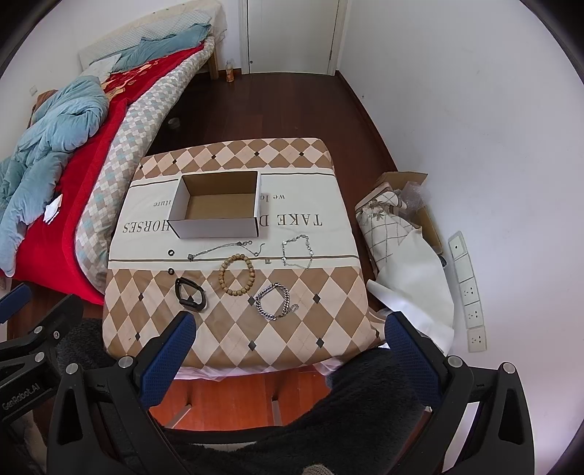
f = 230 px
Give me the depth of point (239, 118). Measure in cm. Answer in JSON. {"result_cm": 134.1}
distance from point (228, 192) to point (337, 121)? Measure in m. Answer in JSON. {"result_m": 1.264}
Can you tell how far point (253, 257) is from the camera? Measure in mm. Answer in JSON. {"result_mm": 442}
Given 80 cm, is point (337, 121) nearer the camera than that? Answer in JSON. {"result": false}
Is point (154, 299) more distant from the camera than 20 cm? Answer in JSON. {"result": true}
